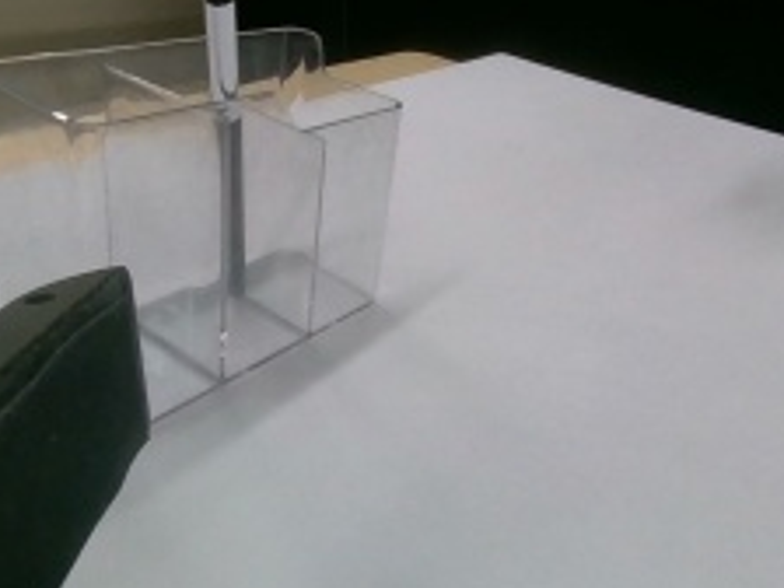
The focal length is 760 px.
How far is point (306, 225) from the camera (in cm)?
26.0
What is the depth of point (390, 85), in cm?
59.3
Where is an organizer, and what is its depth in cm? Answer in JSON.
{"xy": [236, 218], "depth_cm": 23.0}
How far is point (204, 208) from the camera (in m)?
0.22
